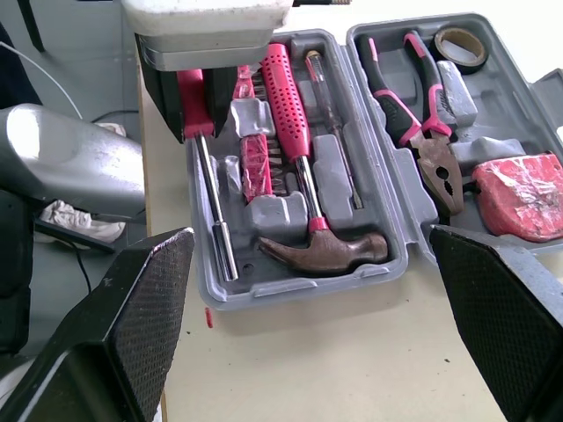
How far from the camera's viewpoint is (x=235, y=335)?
19.3 centimetres

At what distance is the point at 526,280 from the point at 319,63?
234 millimetres

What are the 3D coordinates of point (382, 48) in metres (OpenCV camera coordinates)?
(0.080, -0.131, 0.274)

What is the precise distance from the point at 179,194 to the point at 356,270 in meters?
0.124

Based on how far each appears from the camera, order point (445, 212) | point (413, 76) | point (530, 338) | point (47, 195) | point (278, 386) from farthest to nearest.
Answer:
point (47, 195) > point (413, 76) > point (445, 212) > point (278, 386) > point (530, 338)

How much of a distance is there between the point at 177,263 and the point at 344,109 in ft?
0.619

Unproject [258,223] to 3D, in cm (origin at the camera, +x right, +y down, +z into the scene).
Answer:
(-1.4, 0.7, 20.5)

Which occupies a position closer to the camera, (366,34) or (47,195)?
(366,34)

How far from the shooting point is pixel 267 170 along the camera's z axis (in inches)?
8.65

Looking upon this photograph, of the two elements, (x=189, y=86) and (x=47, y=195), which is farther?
(x=47, y=195)

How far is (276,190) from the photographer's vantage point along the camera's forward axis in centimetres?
21.9

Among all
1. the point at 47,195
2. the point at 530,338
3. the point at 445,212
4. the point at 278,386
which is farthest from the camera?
the point at 47,195

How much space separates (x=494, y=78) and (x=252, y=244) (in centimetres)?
22.7

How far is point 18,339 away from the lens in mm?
271

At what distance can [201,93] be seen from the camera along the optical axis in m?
0.201

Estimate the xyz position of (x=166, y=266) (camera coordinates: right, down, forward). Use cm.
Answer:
(-2.7, 1.3, 8.1)

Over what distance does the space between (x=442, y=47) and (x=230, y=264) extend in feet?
0.772

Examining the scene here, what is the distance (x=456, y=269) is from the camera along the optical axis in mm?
86

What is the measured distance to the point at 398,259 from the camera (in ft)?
0.636

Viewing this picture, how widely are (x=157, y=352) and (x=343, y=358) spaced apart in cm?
14.2

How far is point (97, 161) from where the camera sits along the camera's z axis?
354mm

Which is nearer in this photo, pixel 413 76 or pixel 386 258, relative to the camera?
pixel 386 258

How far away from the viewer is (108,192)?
1.195 feet
